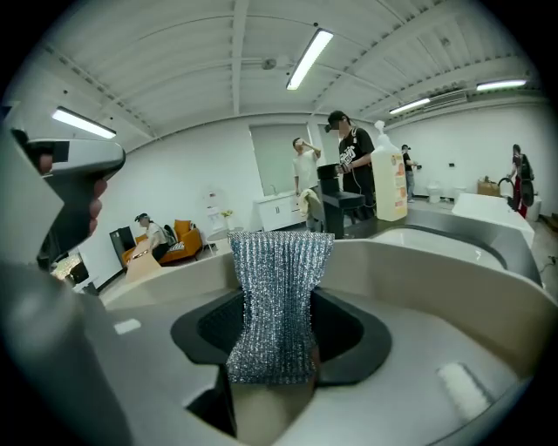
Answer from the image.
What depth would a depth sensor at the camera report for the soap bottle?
The distance between the camera and the soap bottle comes out to 29 centimetres.
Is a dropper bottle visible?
No
